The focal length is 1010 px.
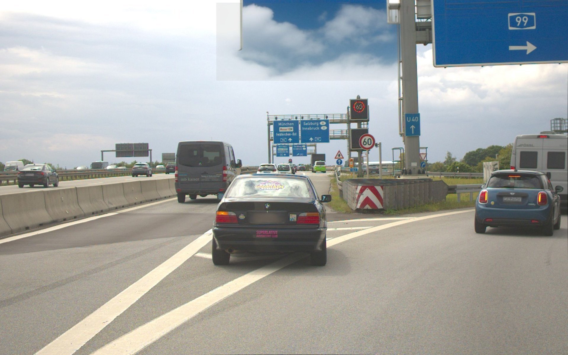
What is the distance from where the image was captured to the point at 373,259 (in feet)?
53.4

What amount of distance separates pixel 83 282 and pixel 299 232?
9.86 feet

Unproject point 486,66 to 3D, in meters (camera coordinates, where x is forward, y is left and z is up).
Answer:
(39.38, -7.94, 4.15)

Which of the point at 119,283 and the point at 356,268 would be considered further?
the point at 356,268

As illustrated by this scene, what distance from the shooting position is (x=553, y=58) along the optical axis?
39255 mm

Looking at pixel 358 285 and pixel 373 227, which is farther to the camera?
pixel 373 227

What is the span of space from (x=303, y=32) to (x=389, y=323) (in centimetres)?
3026

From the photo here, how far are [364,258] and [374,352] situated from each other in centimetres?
800

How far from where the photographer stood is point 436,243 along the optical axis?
19635 millimetres

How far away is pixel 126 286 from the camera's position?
1246 centimetres

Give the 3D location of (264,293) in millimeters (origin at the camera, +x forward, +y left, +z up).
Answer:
(11882, 204, -1389)

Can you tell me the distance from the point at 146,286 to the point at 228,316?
262 cm

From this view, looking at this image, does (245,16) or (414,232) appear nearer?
(414,232)

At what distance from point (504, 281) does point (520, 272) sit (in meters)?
1.40

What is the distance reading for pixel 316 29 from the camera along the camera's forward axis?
3931 cm

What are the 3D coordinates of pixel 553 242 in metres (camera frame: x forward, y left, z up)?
(20.52, -5.50, -1.39)

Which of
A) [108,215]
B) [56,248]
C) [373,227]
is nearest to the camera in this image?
[56,248]

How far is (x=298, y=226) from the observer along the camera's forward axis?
14.0m

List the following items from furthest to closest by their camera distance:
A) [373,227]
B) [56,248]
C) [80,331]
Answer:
[373,227]
[56,248]
[80,331]

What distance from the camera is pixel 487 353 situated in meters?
8.22

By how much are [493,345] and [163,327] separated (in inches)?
118

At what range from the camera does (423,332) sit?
933 centimetres

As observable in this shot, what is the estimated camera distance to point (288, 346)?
8.38m
